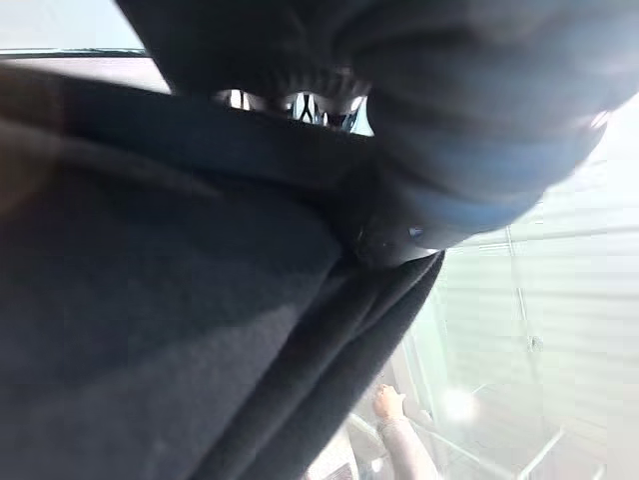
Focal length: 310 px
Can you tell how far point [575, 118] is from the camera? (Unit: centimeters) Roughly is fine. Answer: It's about 6 cm away.
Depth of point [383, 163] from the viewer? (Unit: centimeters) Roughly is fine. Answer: Maybe 7 cm.
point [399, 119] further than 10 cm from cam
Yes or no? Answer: no
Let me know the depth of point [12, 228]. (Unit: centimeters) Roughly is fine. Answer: It's about 7 cm away.
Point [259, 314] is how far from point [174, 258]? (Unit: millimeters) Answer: My estimate is 27 mm.
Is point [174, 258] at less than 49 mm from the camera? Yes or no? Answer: no
